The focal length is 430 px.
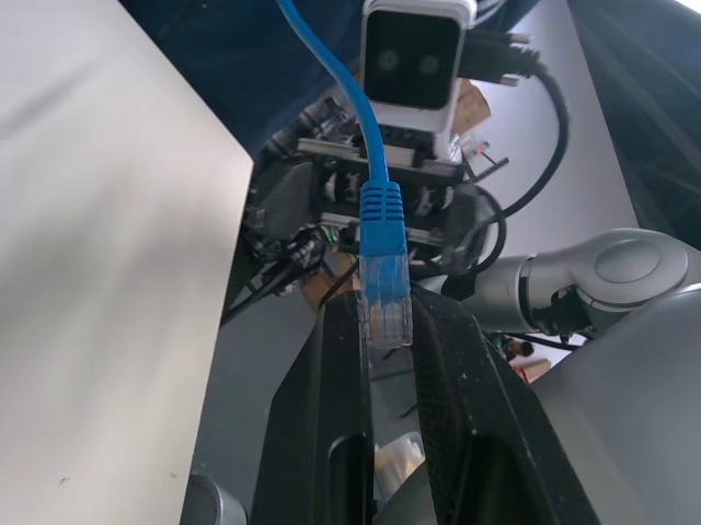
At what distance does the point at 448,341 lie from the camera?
7.3cm

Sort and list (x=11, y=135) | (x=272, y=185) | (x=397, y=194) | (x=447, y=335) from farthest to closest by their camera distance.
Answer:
(x=11, y=135)
(x=272, y=185)
(x=397, y=194)
(x=447, y=335)

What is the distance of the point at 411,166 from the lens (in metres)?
0.20

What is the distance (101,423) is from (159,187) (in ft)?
0.87

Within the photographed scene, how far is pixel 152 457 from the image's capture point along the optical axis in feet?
0.82

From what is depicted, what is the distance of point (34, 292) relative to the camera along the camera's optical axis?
0.799ft

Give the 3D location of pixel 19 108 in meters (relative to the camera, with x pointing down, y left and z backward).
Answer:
(-0.112, 0.238, -0.306)

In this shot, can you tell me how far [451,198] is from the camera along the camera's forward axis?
19.3 cm

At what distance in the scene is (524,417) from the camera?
0.06 m

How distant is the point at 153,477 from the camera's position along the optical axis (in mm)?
243

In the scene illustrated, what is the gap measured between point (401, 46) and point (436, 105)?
0.03 meters

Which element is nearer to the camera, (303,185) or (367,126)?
(367,126)

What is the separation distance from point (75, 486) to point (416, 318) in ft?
0.70

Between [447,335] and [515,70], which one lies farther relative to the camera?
[515,70]

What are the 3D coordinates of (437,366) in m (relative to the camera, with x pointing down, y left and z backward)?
(0.017, -0.014, -0.071)

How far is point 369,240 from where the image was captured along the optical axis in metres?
0.10

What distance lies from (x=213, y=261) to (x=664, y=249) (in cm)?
39.5

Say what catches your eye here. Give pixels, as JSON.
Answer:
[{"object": "cable", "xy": [385, 302]}]
